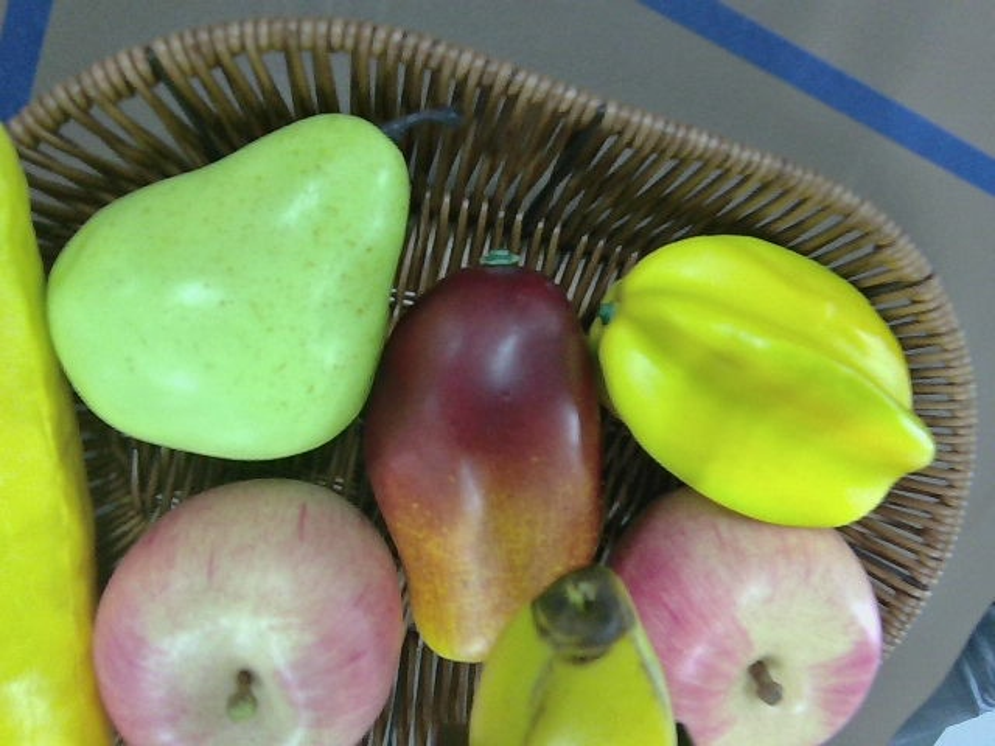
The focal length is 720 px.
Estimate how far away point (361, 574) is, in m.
0.187
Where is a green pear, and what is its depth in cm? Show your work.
Pixel: (219, 302)
Edges: (73, 385), (404, 241)
Size in pixels = √((404 − 73)² + (385 − 241)²) = 361 px
Actual size ≈ 8.0 cm
Depth = focal length × actual size / size in pixels = 720 × 8.0 / 361 = 16.0 cm
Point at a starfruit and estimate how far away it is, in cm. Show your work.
Pixel: (754, 373)
Edges: (654, 250), (867, 512)
Size in pixels = √((867 − 654)² + (512 − 250)²) = 338 px
Actual size ≈ 9.1 cm
Depth = focal length × actual size / size in pixels = 720 × 9.1 / 338 = 19.4 cm
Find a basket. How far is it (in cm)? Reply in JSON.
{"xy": [557, 174], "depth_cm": 19.7}
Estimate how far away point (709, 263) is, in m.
0.192
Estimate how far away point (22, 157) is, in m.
0.166
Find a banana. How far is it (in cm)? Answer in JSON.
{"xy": [571, 676], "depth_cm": 11.9}
